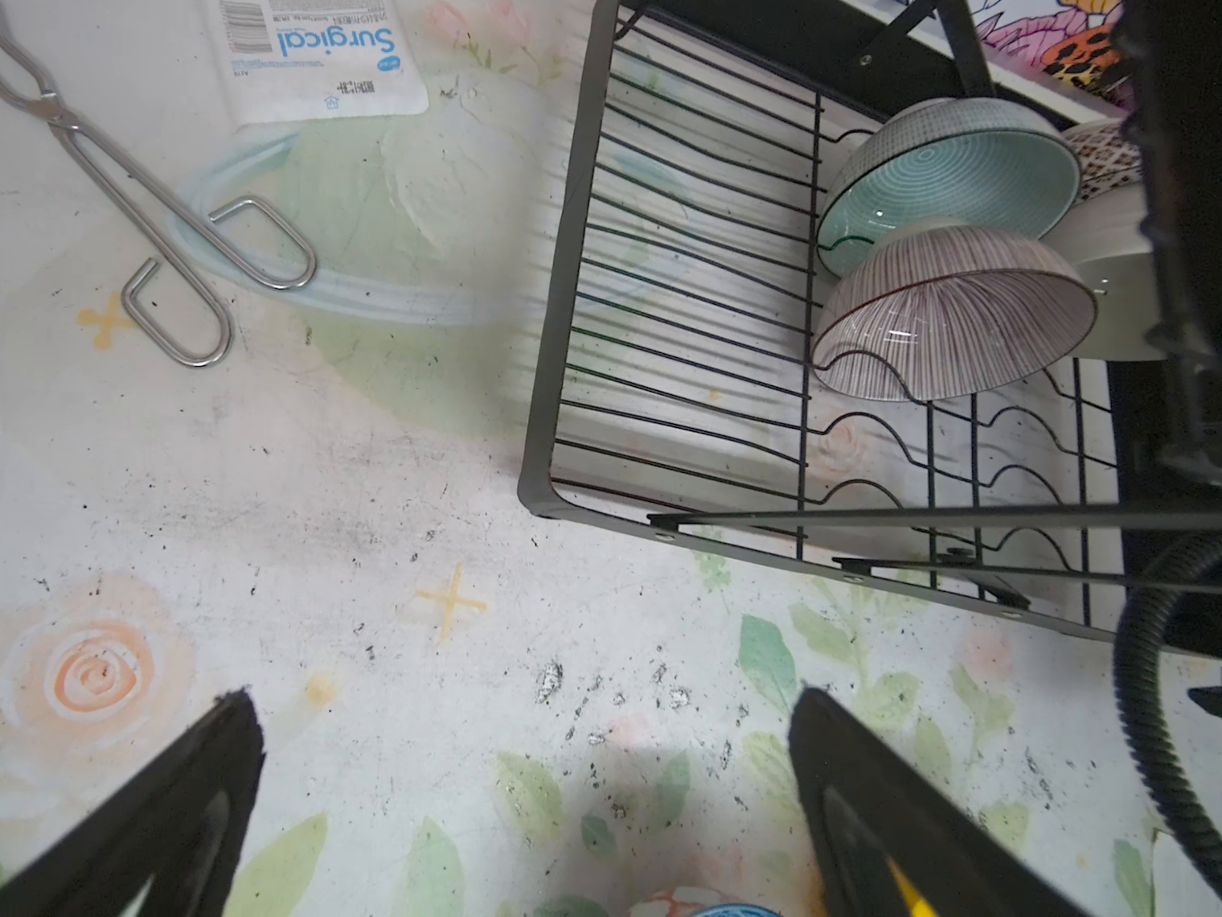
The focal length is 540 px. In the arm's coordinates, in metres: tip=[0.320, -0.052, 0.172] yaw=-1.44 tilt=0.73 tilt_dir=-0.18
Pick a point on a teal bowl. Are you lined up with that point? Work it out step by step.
Teal bowl: at (946, 178)
Going straight down, the gripper lands at: (431, 620)
Offset right in the picture ≈ 0.275 m
Offset up in the picture ≈ 0.218 m
Picture right, in the arm's axes = (cos(yaw), sin(yaw)) = (cos(-1.44), sin(-1.44)) = (0.130, -0.991)
Picture up, in the arm's axes = (-sin(yaw), cos(yaw)) = (0.991, 0.130)
Move = offset right · picture right + offset up · picture up = 0.275 · (0.130, -0.991) + 0.218 · (0.991, 0.130) = (0.252, -0.244) m
New position = tip + move = (0.320, -0.052) + (0.252, -0.244) = (0.572, -0.296) m
Length of the move = √(0.252² + (-0.244)²) = 0.351 m
Lined up (within 0.02 m)? 0.351 ≥ 0.02, so no
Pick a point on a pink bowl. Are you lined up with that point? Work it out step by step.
Pink bowl: at (946, 310)
Going straight down, the gripper lands at: (431, 620)
Offset right in the picture ≈ 0.275 m
Offset up in the picture ≈ 0.148 m
Picture right, in the arm's axes = (cos(yaw), sin(yaw)) = (cos(-1.44), sin(-1.44)) = (0.130, -0.991)
Picture up, in the arm's axes = (-sin(yaw), cos(yaw)) = (0.991, 0.130)
Move = offset right · picture right + offset up · picture up = 0.275 · (0.130, -0.991) + 0.148 · (0.991, 0.130) = (0.182, -0.253) m
New position = tip + move = (0.320, -0.052) + (0.182, -0.253) = (0.502, -0.305) m
Length of the move = √(0.182² + (-0.253)²) = 0.312 m
Lined up (within 0.02 m)? 0.312 ≥ 0.02, so no
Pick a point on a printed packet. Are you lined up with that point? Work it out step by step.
Printed packet: at (319, 34)
Going straight down, the gripper lands at: (431, 620)
Offset right in the picture ≈ -0.065 m
Offset up in the picture ≈ 0.267 m
Picture right, in the arm's axes = (cos(yaw), sin(yaw)) = (cos(-1.44), sin(-1.44)) = (0.130, -0.991)
Picture up, in the arm's axes = (-sin(yaw), cos(yaw)) = (0.991, 0.130)
Move = offset right · picture right + offset up · picture up = -0.065 · (0.130, -0.991) + 0.267 · (0.991, 0.130) = (0.256, 0.099) m
New position = tip + move = (0.320, -0.052) + (0.256, 0.099) = (0.576, 0.047) m
Length of the move = √(0.256² + 0.099²) = 0.274 m
Lined up (within 0.02 m)? 0.274 ≥ 0.02, so no
